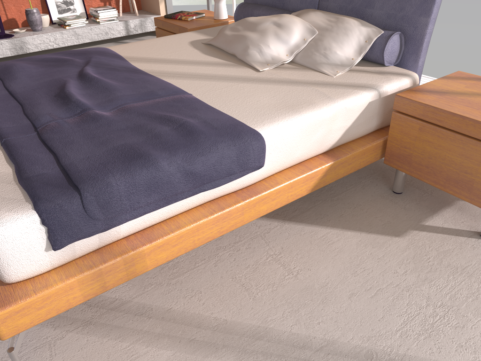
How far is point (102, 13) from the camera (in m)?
5.22
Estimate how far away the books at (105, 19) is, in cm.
525.5
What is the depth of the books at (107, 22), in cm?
529.0
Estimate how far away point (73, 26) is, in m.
5.09
